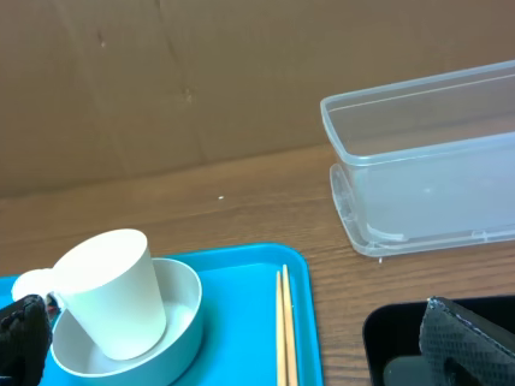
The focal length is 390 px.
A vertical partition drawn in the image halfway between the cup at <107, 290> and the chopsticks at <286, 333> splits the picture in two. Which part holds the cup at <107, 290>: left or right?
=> Left
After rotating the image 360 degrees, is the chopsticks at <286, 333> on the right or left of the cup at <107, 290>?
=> Right
